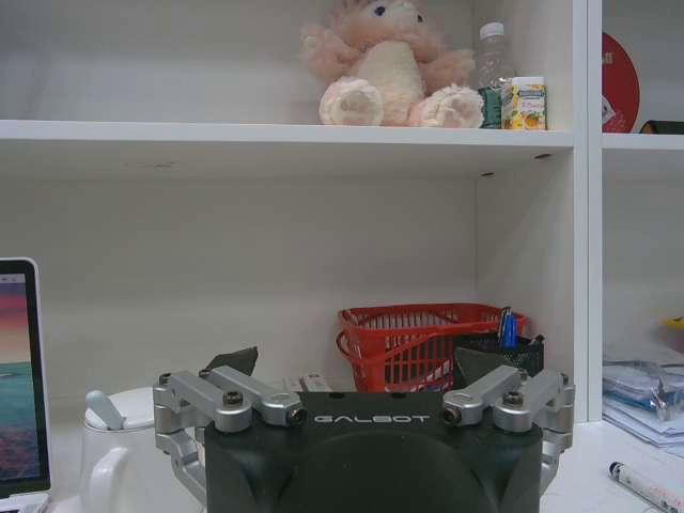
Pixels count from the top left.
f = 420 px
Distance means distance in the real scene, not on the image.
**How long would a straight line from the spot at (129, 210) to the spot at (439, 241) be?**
0.498 m

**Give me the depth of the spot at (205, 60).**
0.641 m

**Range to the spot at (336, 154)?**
0.494 m

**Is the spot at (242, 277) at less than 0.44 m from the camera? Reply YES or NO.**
NO

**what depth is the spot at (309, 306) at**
0.679 m

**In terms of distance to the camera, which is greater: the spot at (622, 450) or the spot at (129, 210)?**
the spot at (129, 210)

